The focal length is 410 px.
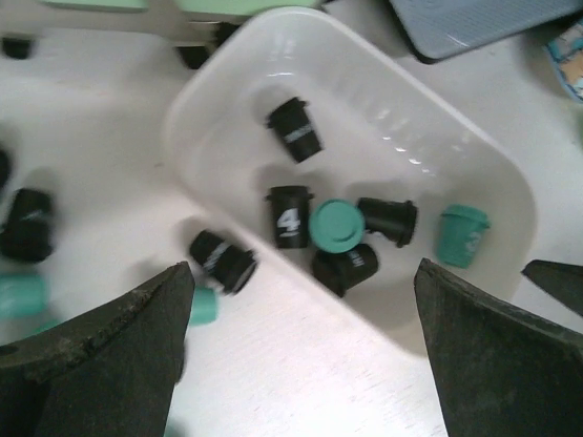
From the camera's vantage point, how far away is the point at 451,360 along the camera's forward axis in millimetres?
111

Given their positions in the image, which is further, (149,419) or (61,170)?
(61,170)

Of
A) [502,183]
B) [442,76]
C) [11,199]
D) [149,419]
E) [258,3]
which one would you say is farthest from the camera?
[442,76]

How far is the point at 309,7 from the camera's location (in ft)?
0.937

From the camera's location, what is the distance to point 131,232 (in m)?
0.289

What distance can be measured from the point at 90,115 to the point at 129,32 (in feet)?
0.247

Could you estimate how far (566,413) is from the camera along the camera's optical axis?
0.069 meters

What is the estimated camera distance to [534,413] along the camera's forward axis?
0.077 meters

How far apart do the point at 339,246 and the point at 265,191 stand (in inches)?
2.95

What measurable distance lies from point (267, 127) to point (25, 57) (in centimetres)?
18.7

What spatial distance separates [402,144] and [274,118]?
4.37 inches

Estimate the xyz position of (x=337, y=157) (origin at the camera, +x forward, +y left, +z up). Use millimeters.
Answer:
(331, -37, 49)

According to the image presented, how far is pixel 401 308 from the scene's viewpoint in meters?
0.317

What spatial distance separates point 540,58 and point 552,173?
11.7 centimetres

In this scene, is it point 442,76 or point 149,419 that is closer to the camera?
point 149,419

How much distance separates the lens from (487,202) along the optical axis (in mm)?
322

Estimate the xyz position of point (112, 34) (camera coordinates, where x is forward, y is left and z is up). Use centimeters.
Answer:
(31.4, 14.0, 14.5)

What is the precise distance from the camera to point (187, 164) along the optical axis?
0.295 meters

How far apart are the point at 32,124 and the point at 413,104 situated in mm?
277

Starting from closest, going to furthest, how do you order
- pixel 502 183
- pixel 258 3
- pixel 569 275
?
pixel 569 275, pixel 258 3, pixel 502 183

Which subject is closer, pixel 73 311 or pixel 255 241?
pixel 255 241

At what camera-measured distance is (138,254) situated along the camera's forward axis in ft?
0.941

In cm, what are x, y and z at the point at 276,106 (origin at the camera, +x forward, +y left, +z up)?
(32.7, 1.2, 8.9)
